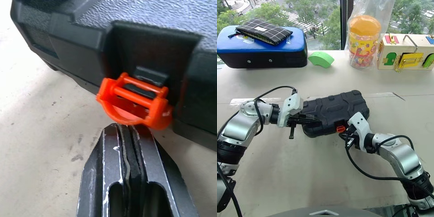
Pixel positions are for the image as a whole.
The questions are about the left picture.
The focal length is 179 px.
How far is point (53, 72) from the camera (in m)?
0.15
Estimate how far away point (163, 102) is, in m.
0.07
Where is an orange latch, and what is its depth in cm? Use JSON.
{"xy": [136, 102], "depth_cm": 6.9}
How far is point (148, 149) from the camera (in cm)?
6.9
